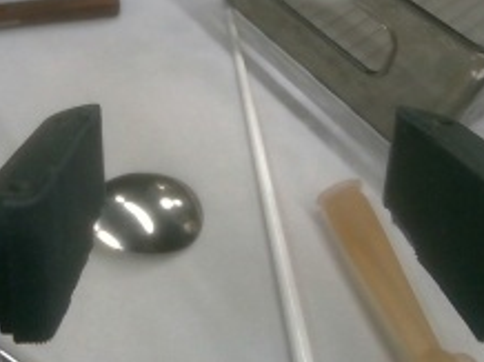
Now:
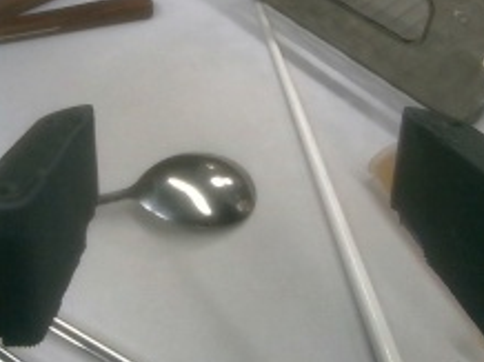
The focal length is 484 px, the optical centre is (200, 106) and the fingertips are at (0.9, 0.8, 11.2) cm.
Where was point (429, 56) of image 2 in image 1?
[391, 87]
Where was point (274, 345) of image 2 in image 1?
out of view
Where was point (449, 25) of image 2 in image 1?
[411, 62]
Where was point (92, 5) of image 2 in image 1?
out of view
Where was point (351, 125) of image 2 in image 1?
[307, 151]
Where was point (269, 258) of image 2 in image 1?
[209, 287]
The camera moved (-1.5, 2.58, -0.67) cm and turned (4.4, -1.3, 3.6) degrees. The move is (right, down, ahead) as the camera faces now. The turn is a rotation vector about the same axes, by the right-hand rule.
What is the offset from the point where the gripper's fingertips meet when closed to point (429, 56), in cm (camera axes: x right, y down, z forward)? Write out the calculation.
Same point in image 1: (391, 87)
Lens distortion: small
With the camera's turn undone = (391, 87) rotated by (-4.4, 1.3, -3.6) degrees = (403, 112)
Disparity in y = 112 - 56 = 56 px
Pixels from centre = 112 - 106 = 6 px
Depth = (focal length * move down - pixels from centre * move ahead) / disparity = (484 * 2.58 - 6 * (-0.67)) / 56 = (1248.72 - (-4.02)) / 56 = 1252.74 / 56 = 22.4 cm
Right of the camera = (x - centre x) * depth / focal length = (429 - 200) * 22.4 / 484 = 10.6 cm
Down from the camera = (y - centre y) * depth / focal length = (56 - 106) * 22.4 / 484 = -2.3 cm
Offset = (right, down, depth) - fingertips = (10.6, -2.3, 22.4) - (0.9, 0.8, 11.2) = (9.7, -3.1, 11.2) cm
Between the fingers? no
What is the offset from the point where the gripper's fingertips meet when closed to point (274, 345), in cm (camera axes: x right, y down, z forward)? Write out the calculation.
Same point in image 1: out of view, so can't triangulate
Estimated depth ≈ 17.0 cm
Right of the camera = (x - centre x) * depth / focal length = (274 - 200) * 17.0 / 484 = 2.6 cm
Down from the camera = (y - centre y) * depth / focal length = (345 - 106) * 17.0 / 484 = 8.4 cm
Offset = (right, down, depth) - fingertips = (2.6, 8.4, 17.0) - (0.9, 0.8, 11.2) = (1.7, 7.6, 5.8) cm
Between the fingers? no
